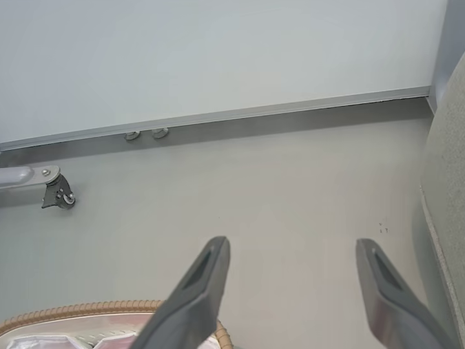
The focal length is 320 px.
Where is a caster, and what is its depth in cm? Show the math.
Location: (58, 196)
Endpoints: (58, 206), (60, 173)
Span in the image = √((60 - 58)² + (206 - 173)²) = 33 px
Real span ≈ 6.4 cm
Depth = focal length × real span / span in the image = 320 × 6.4 / 33 = 62.1 cm
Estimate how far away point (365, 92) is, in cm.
57.3
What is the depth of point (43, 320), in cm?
32.5
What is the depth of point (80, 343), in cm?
34.3
